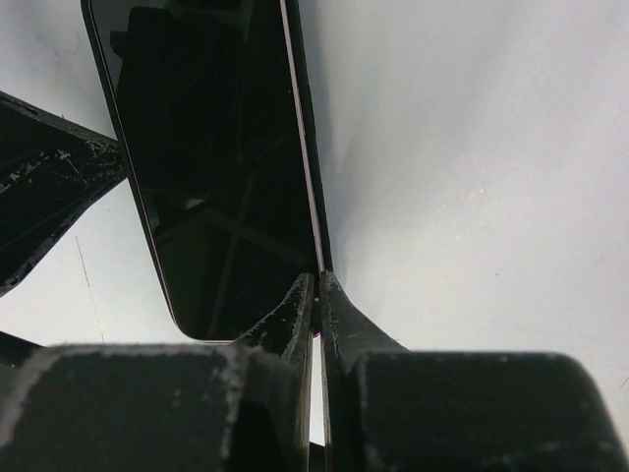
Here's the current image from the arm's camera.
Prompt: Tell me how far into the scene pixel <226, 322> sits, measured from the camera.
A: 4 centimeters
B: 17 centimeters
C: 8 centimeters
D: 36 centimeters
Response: B: 17 centimeters

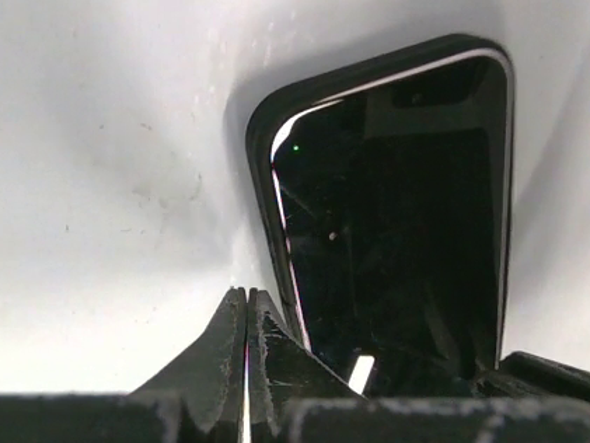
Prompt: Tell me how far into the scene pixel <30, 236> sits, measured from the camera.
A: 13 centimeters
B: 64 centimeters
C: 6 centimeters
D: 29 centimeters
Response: A: 13 centimeters

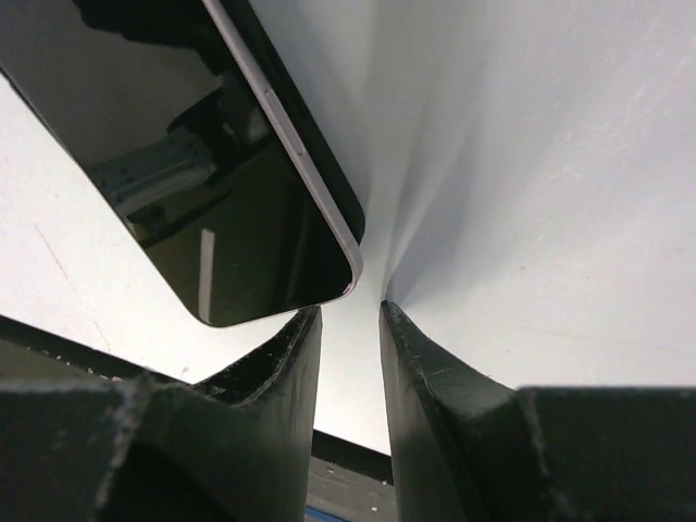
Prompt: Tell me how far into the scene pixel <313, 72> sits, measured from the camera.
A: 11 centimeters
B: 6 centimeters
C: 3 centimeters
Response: A: 11 centimeters

